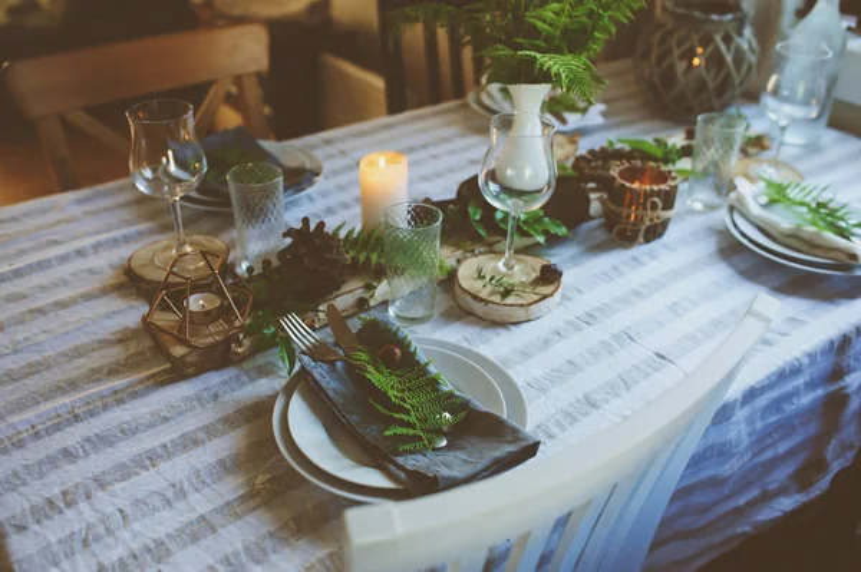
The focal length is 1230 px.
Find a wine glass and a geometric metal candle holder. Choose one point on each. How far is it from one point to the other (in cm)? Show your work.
Wine glass: pixel (170, 174), depth ≈ 140.4 cm
Geometric metal candle holder: pixel (200, 314), depth ≈ 129.8 cm
Difference across the image ≈ 16.7 cm
Depth difference = 140.4 − 129.8 = 10.6 cm
Total distance = √(difference across the image² + depth difference²) = √(16.7² + 10.6²) = 19.8 cm
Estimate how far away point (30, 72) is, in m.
1.728
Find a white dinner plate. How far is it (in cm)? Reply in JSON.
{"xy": [376, 492], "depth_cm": 110.9}
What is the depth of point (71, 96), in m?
1.781
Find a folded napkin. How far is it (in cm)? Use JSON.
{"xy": [418, 468], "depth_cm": 111.0}
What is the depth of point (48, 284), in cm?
141.6
